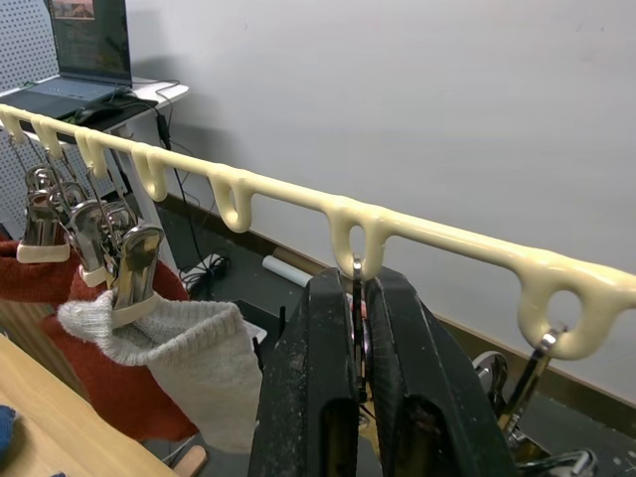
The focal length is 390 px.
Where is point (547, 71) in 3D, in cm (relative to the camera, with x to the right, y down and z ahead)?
(39.2, -28.0, 64.5)

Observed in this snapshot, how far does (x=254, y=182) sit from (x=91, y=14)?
124.8 centimetres

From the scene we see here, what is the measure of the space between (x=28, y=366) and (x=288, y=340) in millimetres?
426

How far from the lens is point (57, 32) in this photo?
1.110m

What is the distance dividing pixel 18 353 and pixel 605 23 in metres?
0.885

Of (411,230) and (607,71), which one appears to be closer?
(411,230)

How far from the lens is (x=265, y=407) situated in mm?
61

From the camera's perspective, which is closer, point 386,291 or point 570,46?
point 386,291

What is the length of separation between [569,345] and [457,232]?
1.28 inches

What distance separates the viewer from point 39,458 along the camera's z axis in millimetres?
305

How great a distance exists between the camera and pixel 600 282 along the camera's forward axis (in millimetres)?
70

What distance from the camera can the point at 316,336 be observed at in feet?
0.227

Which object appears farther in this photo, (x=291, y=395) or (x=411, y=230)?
(x=411, y=230)

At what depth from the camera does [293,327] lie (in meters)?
0.075

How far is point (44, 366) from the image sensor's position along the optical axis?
1.248ft

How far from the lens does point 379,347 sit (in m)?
0.072

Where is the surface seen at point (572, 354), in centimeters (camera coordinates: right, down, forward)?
(5.4, 2.5, 7.9)

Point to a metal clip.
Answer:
(356, 298)
